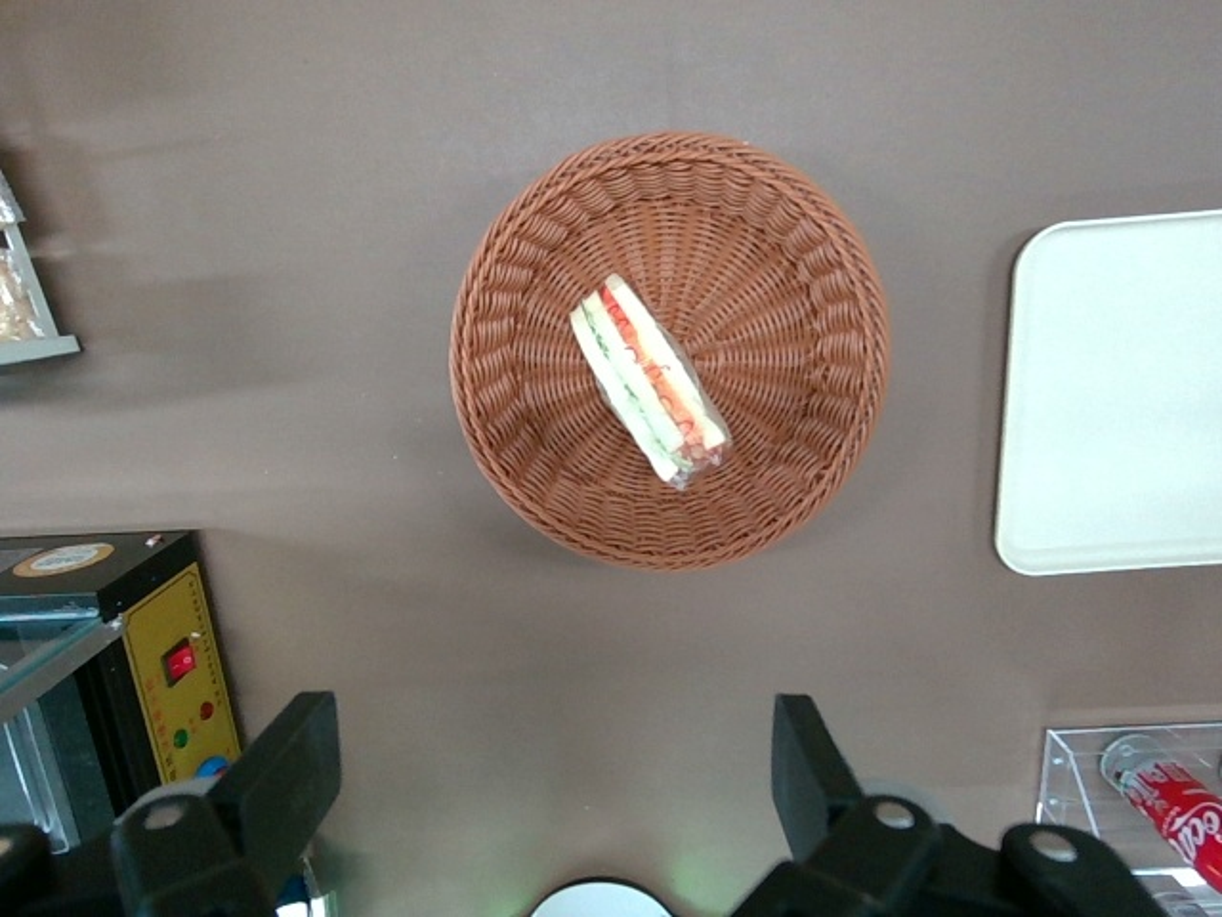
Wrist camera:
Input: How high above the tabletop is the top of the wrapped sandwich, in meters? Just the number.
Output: 0.128
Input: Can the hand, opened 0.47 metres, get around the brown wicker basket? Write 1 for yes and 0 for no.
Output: 1
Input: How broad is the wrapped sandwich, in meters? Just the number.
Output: 0.056
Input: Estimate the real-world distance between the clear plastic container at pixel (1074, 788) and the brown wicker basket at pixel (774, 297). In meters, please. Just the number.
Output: 0.510
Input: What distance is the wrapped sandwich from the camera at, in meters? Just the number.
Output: 0.467
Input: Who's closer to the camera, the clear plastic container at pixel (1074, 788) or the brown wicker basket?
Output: brown wicker basket
